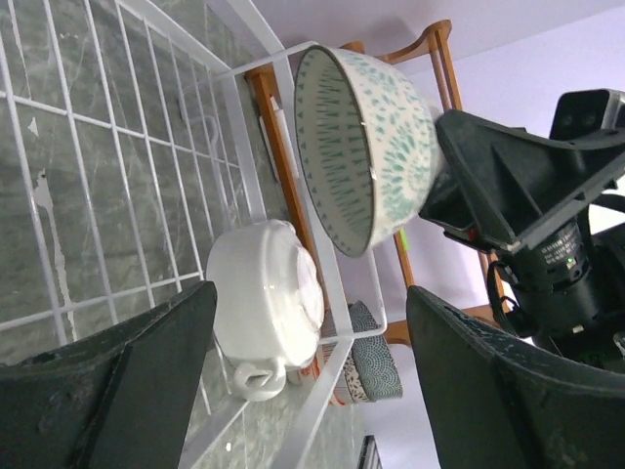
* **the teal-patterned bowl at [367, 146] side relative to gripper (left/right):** Right
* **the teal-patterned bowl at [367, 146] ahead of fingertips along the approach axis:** 5.3 cm
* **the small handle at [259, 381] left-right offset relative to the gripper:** Left by 3.3 cm
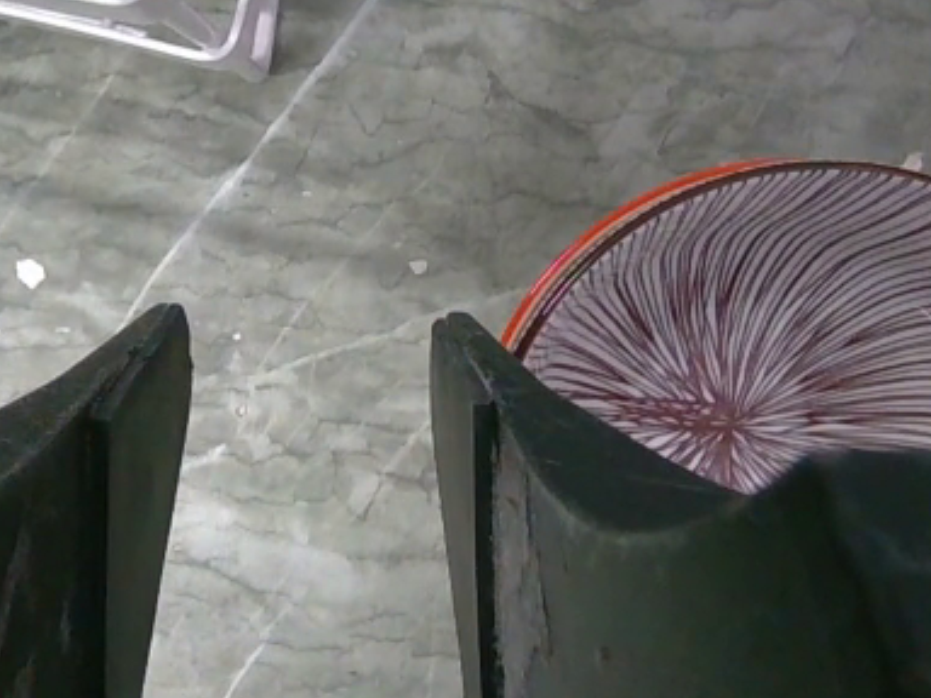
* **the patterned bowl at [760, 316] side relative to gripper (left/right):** Right
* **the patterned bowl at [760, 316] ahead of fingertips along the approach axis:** 2.4 cm
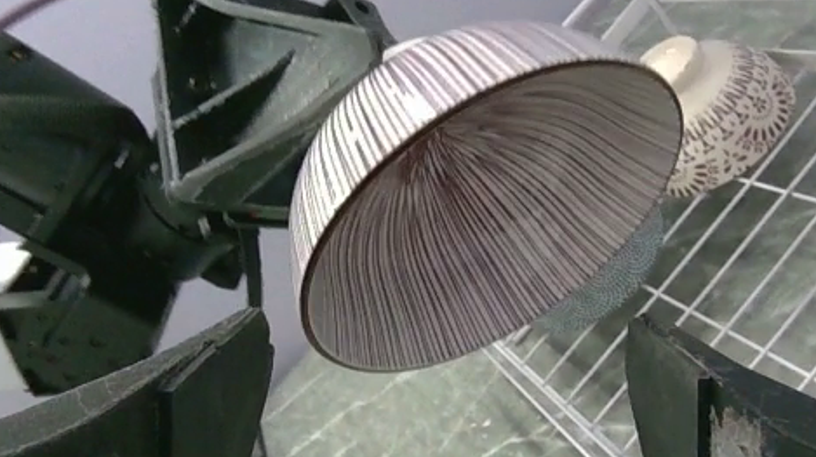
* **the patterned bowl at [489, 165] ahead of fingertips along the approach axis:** 7.9 cm
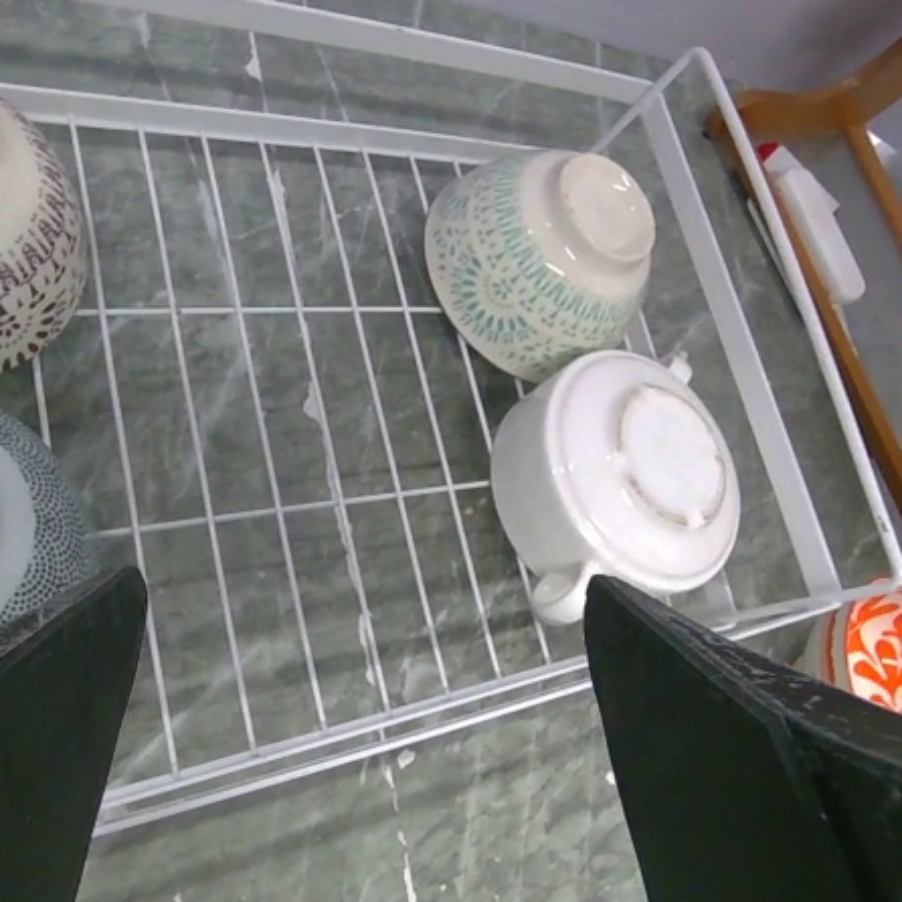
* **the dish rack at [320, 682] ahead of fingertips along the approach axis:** 7.0 cm
